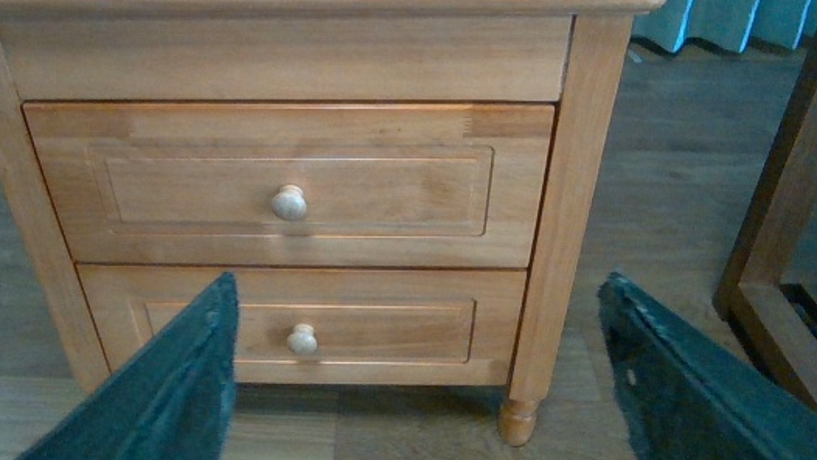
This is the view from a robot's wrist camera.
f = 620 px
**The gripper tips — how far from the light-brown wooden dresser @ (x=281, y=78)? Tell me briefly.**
336 millimeters in a straight line.

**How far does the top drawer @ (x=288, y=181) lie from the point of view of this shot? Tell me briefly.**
Close to 464 millimeters.

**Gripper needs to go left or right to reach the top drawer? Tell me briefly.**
Confirmed: left.

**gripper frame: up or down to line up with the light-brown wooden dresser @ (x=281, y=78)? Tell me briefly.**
It's down in the gripper's frame.

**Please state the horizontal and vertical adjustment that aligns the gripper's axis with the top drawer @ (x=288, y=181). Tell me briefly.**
It's 61 millimeters left and 183 millimeters down.

